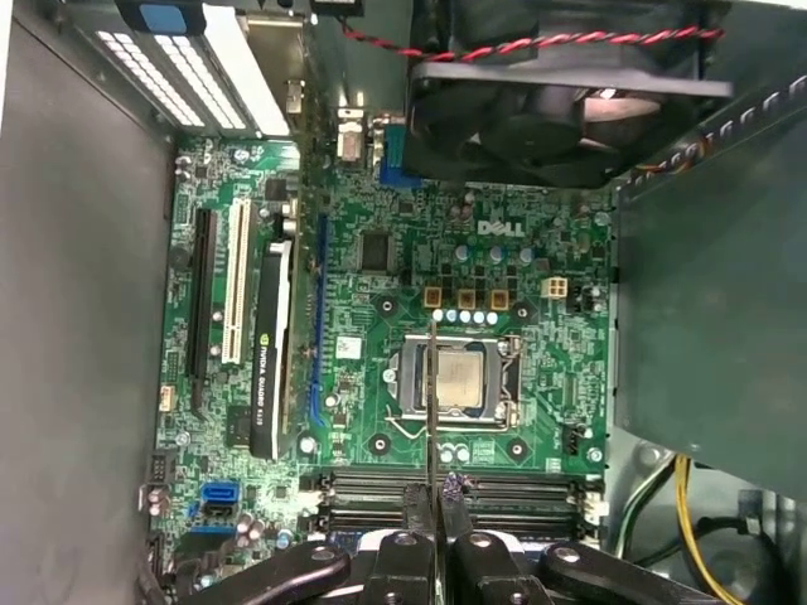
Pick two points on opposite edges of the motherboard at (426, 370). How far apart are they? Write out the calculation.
True size ~ 24.4 cm
Endpoints: (161, 362), (606, 377)
Size in the image = sqrt((606 - 161)**2 + (377 - 362)**2) = 445 px
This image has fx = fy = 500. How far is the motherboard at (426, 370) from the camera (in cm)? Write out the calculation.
Distance from the camera = focal length * true size / size in the image = 500 * 24.4 / 445 = 27.4 cm
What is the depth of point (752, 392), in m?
0.180
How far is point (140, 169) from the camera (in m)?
0.243
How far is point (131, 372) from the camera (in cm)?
24.4
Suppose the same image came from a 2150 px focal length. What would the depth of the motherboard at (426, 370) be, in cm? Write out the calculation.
Distance from the camera = focal length * true size / size in the image = 2150 * 24.4 / 445 = 117.9 cm
